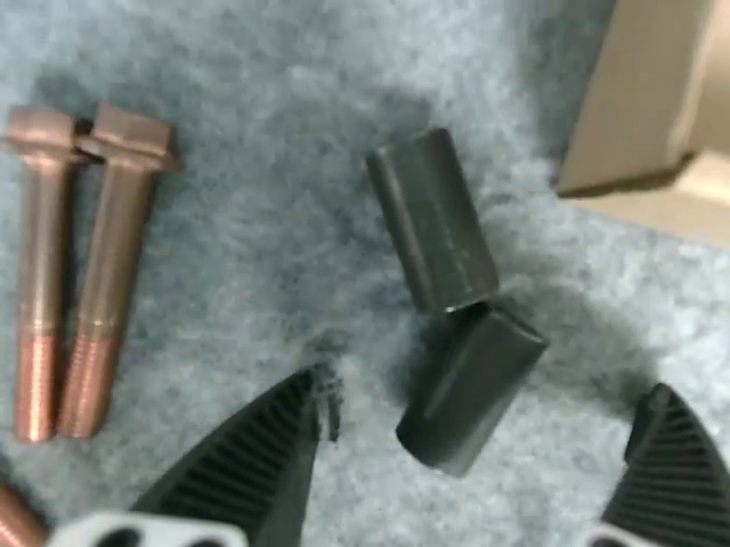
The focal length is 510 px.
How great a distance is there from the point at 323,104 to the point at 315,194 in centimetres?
2.0

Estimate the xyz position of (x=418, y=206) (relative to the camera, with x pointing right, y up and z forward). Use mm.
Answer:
(8, 13, 101)

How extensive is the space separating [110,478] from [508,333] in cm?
10.5

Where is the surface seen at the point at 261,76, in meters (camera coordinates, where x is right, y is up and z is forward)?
(-0.025, 0.044, 0.114)

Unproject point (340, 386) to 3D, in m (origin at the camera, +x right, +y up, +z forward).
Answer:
(-0.009, -0.027, 0.123)

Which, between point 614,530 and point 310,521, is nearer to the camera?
point 614,530

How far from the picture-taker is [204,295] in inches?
4.82

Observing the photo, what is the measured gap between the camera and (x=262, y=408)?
10.2cm

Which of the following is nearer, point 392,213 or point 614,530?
point 614,530

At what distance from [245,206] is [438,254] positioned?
4.7 centimetres

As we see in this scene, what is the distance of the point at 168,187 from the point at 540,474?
111mm

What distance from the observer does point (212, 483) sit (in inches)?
3.35

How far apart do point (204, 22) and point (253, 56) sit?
1.3 centimetres

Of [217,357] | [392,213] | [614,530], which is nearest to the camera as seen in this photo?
[614,530]

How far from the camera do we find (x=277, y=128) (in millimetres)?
116

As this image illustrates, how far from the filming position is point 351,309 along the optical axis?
121mm

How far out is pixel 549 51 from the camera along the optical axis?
111mm

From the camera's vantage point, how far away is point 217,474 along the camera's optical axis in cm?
8.7

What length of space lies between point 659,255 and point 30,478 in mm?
162

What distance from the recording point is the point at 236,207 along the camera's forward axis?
0.12 metres

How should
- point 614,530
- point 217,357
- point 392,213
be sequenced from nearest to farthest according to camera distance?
1. point 614,530
2. point 392,213
3. point 217,357

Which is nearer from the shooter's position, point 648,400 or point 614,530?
point 614,530

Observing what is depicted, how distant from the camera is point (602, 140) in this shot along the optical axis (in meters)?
0.10
